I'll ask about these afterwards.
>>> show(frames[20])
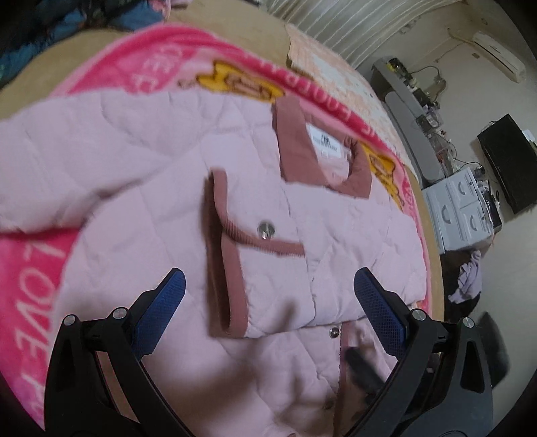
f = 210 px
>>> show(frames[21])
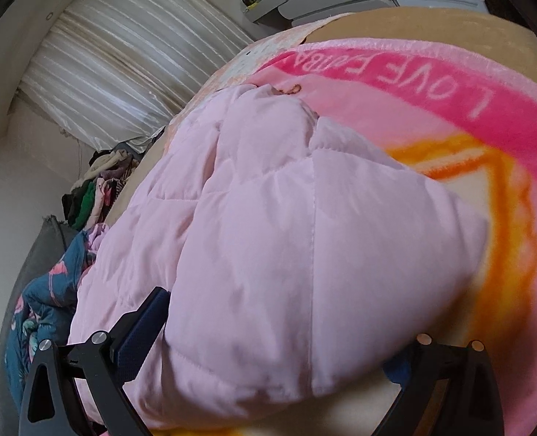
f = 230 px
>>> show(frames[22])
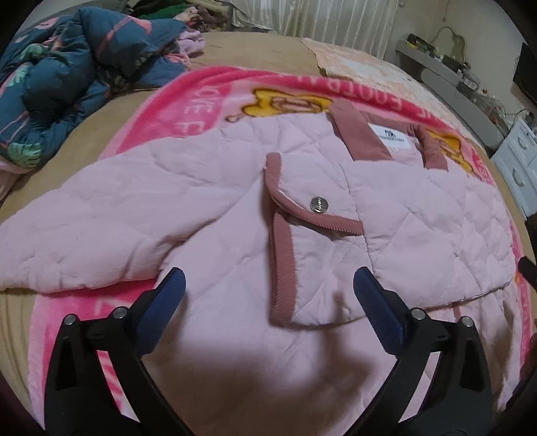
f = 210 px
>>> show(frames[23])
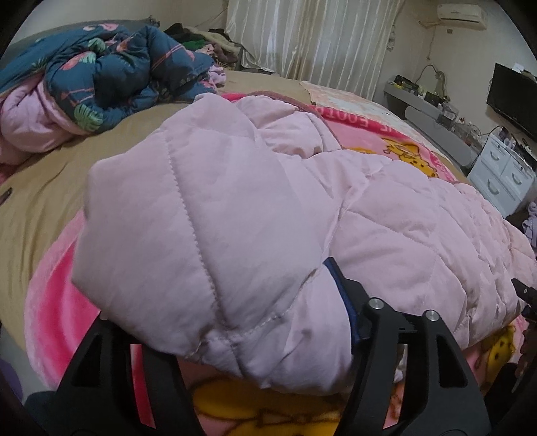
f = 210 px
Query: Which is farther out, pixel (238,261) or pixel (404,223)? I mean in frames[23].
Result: Pixel (404,223) is further.
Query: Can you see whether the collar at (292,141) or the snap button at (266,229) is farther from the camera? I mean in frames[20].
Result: The collar sits farther back.
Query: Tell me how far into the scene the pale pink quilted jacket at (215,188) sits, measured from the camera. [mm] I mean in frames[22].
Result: Looks like 185 mm.
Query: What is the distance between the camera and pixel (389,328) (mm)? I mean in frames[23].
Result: The depth is 58 mm.
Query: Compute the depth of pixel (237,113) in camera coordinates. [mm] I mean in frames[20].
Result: I'd estimate 254 mm.
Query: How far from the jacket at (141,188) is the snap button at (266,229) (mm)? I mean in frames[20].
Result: Roughly 115 mm in a straight line.
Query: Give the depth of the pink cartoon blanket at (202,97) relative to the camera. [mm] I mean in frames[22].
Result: Close to 334 mm.
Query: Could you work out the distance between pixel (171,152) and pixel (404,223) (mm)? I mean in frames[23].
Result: Estimated: 148 mm.
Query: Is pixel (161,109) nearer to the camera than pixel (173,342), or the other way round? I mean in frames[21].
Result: Pixel (173,342) sits closer.
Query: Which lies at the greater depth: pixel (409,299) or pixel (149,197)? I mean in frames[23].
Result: Pixel (409,299).
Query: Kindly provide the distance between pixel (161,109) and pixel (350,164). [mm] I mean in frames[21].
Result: ~2550 mm
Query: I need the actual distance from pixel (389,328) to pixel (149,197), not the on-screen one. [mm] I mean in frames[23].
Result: Straight line: 99 mm.
